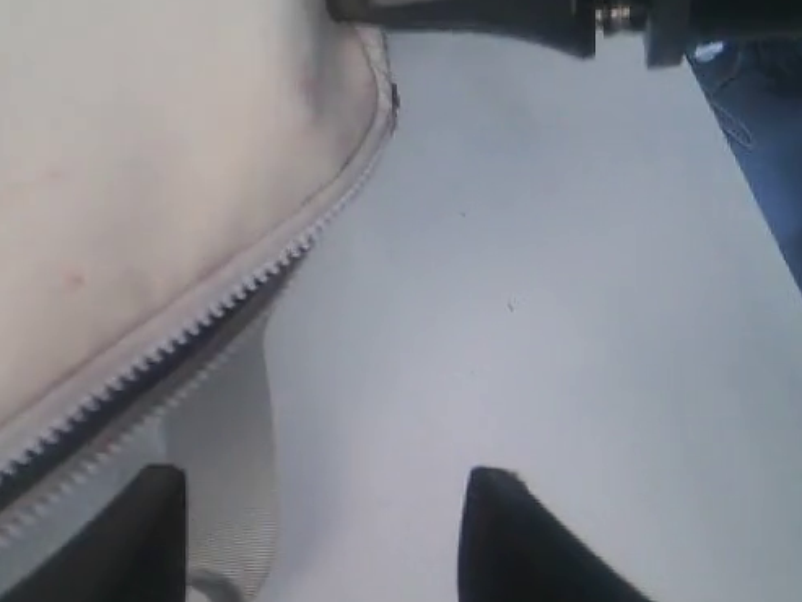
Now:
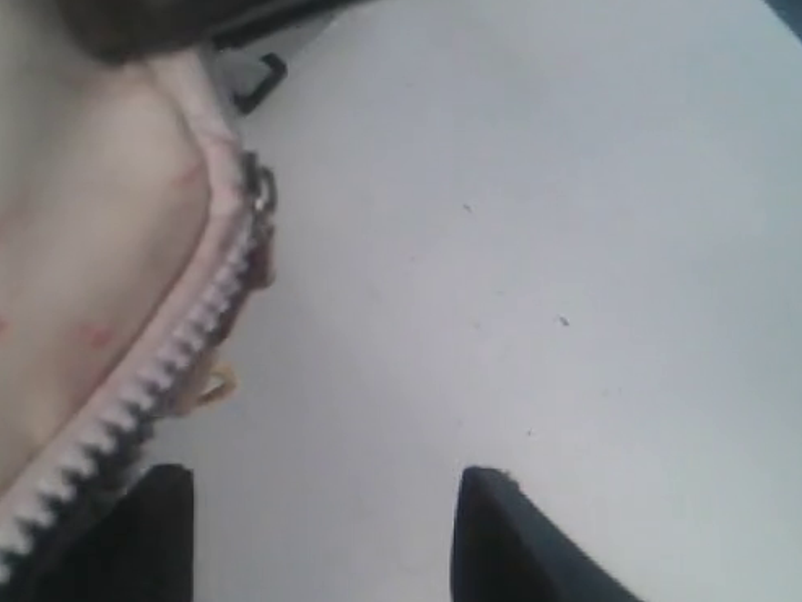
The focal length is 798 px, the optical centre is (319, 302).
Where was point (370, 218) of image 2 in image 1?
[391, 205]
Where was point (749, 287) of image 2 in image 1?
[633, 315]
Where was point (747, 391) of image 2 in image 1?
[614, 383]
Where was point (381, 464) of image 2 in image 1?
[371, 367]
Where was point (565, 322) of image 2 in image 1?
[505, 307]
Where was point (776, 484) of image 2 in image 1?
[619, 447]
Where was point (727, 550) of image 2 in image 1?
[577, 478]
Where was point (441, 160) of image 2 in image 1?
[445, 176]
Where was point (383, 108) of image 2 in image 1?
[413, 129]
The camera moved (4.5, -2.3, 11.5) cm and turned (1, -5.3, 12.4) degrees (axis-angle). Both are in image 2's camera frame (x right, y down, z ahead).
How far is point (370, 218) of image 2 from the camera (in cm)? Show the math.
Match in image 1: (391, 205)
Lens distortion: small
With the camera's turn undone = (391, 205) rotated by (-1, 5.3, -12.4) degrees = (444, 197)
Parallax in x = 444 - 370 = 74 px
Pixels from centre = 444 - 319 = 125 px
Depth = (focal length * move right - pixels from centre * move ahead) / parallax = (798 * 4.5 - 125 * 11.5) / 74 = (3591 - 1437.5) / 74 = 2153.5 / 74 = 29.1 cm
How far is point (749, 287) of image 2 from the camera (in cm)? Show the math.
Match in image 1: (633, 315)
Lens distortion: small
With the camera's turn undone = (633, 315) rotated by (-1, 5.3, -12.4) degrees = (718, 251)
Parallax in y = 251 - 287 = -36 px
Pixels from centre = 251 - 302 = -51 px
Depth = (focal length * move down - pixels from centre * move ahead) / parallax = (798 * (-2.3) - (-51) * 11.5) / (-36) = (-1835.4 - (-586.5)) / (-36) = -1248.9 / (-36) = 34.7 cm
